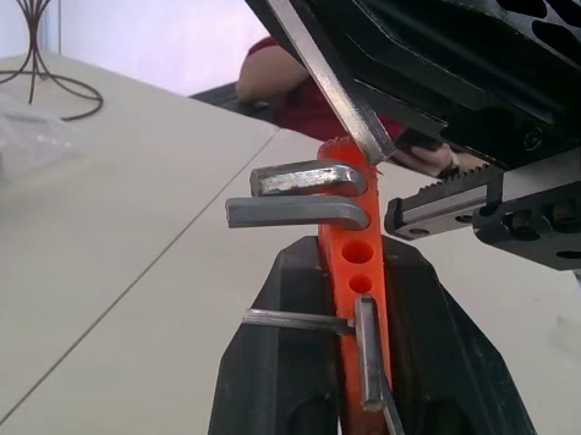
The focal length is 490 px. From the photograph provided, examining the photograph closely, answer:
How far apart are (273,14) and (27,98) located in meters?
0.61

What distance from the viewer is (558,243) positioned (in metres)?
0.10

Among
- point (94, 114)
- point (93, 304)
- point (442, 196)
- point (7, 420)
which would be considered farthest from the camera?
point (94, 114)

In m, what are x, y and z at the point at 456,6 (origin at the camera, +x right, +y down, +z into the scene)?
(0.024, -0.031, 0.070)

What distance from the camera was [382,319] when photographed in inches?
2.62

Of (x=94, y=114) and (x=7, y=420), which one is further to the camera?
(x=94, y=114)

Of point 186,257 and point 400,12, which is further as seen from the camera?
point 186,257

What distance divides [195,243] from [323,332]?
34.8cm

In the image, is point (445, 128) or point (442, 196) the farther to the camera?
point (442, 196)

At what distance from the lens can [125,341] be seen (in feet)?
0.99

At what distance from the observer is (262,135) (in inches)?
25.77

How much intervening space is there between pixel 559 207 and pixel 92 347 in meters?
0.28

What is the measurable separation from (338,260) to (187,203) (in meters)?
0.40

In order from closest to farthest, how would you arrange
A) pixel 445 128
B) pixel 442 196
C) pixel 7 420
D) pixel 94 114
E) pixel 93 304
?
pixel 445 128
pixel 442 196
pixel 7 420
pixel 93 304
pixel 94 114

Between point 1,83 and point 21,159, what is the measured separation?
22.6cm

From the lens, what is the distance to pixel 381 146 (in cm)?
7.1

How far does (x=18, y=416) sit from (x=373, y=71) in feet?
0.86

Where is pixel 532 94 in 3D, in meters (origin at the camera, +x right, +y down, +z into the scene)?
(0.042, -0.021, 0.082)

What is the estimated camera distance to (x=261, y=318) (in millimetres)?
67

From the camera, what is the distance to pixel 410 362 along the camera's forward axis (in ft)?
0.20

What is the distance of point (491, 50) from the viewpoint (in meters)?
0.08

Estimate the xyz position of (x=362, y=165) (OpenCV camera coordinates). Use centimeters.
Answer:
(1.1, -0.8, 7.2)

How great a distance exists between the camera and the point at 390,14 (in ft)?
0.23
